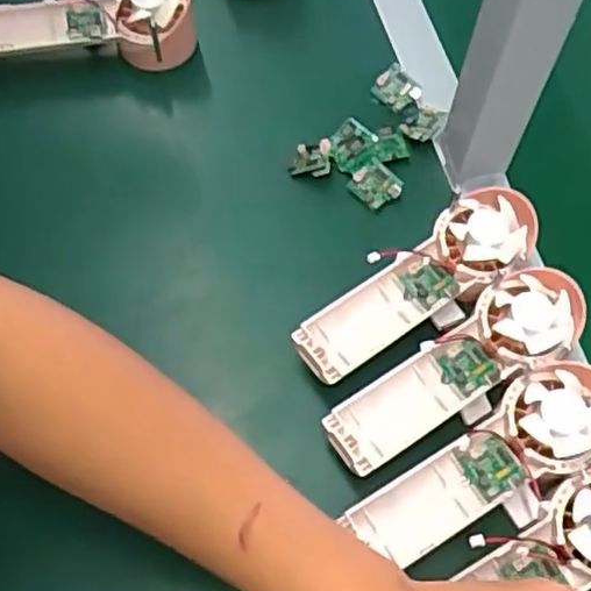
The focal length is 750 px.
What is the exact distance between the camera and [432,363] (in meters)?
0.460

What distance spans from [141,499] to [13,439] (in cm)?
6.6

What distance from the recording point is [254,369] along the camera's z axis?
48.4 cm

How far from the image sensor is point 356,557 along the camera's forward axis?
13.68 inches

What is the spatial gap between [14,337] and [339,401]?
192mm

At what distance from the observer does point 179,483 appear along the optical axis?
1.115 ft

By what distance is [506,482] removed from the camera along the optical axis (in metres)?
0.426

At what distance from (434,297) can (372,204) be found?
0.334 feet

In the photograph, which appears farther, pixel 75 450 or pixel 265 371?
pixel 265 371

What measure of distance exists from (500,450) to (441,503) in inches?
1.84

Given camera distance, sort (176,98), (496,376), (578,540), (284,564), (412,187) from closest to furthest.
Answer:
1. (284,564)
2. (578,540)
3. (496,376)
4. (412,187)
5. (176,98)

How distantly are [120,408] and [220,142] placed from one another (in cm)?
30.5

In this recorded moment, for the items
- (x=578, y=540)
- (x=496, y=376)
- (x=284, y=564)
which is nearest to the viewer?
(x=284, y=564)

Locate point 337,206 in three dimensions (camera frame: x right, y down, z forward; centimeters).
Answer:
(3.1, -6.5, 55.0)

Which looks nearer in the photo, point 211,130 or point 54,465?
point 54,465

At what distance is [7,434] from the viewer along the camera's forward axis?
35.2 centimetres

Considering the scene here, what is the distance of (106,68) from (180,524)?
16.03 inches

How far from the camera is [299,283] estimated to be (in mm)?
499

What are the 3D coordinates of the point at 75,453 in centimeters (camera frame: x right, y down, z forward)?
(-10.1, 7.2, 34.7)

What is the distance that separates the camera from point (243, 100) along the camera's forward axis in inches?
23.77

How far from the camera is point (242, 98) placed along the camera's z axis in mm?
604

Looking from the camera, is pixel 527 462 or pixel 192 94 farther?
pixel 192 94

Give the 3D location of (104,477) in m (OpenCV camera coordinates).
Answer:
(-0.089, 0.084, 0.349)
